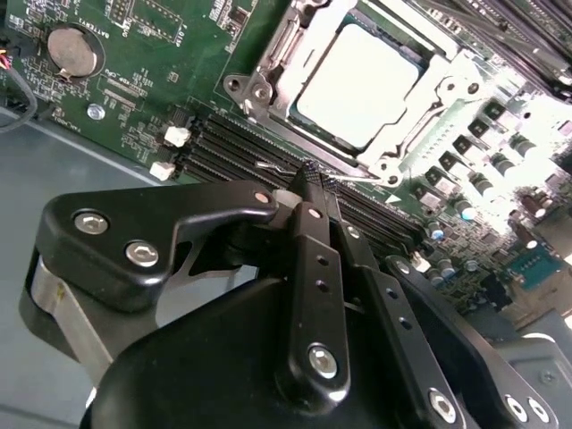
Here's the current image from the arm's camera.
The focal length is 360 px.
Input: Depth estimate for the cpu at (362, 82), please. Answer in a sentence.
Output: Relative to the camera, the cpu at (362, 82) sits at a depth of 6.0 inches.
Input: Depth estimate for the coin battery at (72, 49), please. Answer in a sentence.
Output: Relative to the camera, the coin battery at (72, 49) sits at a depth of 5.9 inches.
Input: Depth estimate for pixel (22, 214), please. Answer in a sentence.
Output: Relative to the camera, pixel (22, 214) sits at a depth of 8.2 inches.
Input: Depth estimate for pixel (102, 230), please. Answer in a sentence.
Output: Relative to the camera, pixel (102, 230) sits at a depth of 2.8 inches.
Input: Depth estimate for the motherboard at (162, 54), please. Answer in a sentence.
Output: Relative to the camera, the motherboard at (162, 54) sits at a depth of 6.1 inches.
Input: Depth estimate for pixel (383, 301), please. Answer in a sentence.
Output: Relative to the camera, pixel (383, 301) sits at a depth of 3.4 inches.
